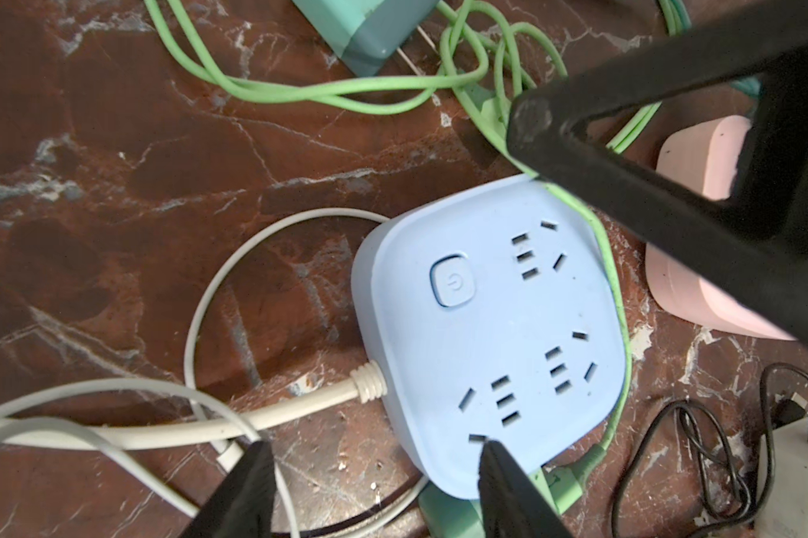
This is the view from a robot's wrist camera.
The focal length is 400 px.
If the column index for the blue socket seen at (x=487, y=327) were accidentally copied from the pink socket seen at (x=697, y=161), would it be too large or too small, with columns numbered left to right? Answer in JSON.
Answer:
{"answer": "too large"}
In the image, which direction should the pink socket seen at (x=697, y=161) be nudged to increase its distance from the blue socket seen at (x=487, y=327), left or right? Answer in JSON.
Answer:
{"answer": "right"}
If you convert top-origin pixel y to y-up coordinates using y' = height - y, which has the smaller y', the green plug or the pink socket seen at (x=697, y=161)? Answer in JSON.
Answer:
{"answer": "the green plug"}
